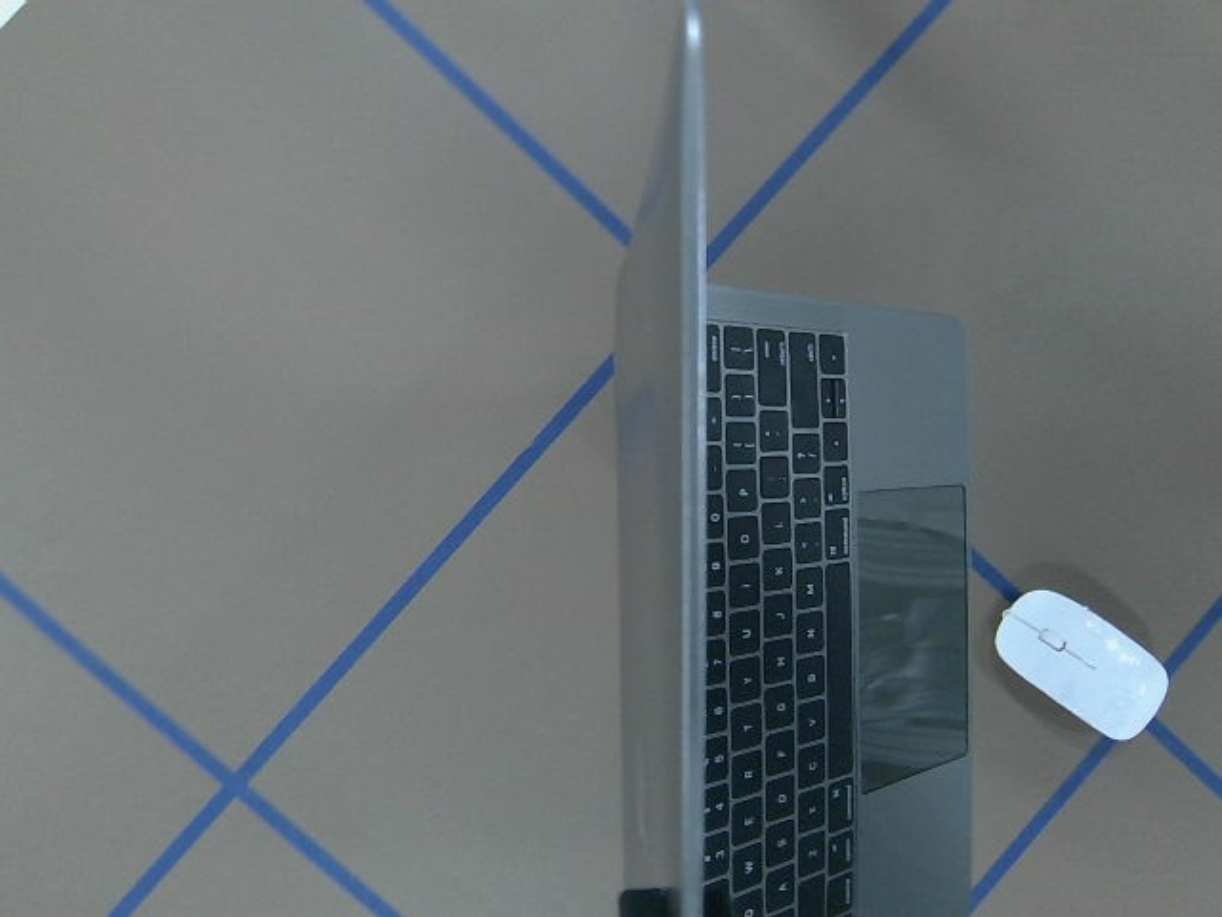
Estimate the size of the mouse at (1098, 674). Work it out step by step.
True size ≈ 11.0 cm
Opposite edges: (1009, 609), (1154, 715)
Size in the image = √((1154 - 1009)² + (715 - 609)²) = 180 px
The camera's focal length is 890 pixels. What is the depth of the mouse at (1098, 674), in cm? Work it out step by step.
Distance = focal length × true size / size in the image = 890 × 11.0 / 180 = 54.4 cm
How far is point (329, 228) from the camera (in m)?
0.531
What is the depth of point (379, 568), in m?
0.538
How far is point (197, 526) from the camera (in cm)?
52.9
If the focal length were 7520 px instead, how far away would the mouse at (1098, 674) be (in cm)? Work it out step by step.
Distance = focal length × true size / size in the image = 7520 × 11.0 / 180 = 459.6 cm
